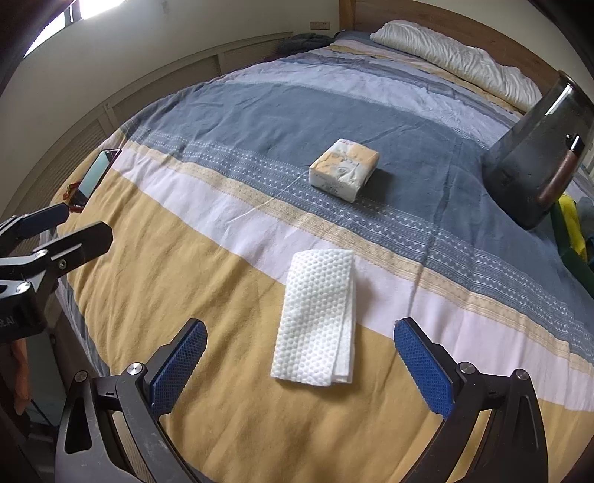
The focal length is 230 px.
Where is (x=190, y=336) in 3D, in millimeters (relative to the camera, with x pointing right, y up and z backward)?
(-48, -35, -90)

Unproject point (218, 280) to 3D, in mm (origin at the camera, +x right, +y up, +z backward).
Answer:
(-71, -21, -193)

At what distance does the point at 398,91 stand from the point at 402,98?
0.06 metres

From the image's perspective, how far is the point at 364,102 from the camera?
1.128 ft

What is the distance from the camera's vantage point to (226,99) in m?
0.37

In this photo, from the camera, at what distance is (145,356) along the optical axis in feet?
0.51

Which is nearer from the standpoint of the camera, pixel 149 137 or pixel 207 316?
pixel 207 316

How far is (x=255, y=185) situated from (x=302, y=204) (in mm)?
60

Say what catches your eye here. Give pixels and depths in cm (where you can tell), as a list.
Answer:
- dark glass jug (534,160)
- striped bedspread (208,282): 19.2 cm
- folded white dimpled cloth (317,316): 15.8 cm

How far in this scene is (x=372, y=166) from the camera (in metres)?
0.23

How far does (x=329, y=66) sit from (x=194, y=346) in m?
0.78

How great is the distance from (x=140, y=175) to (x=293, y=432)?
1.201 feet

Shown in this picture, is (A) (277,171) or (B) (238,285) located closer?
(B) (238,285)

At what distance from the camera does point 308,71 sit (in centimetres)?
48.7

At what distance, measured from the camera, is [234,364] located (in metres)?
0.16

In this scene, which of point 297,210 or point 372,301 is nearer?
point 372,301

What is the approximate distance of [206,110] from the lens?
0.35 m

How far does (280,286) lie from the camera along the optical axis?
19.1cm
